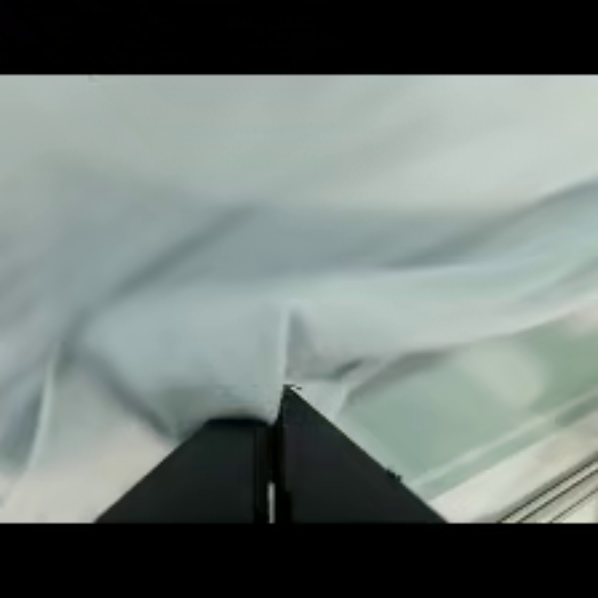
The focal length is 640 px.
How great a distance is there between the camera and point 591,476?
1.541ft
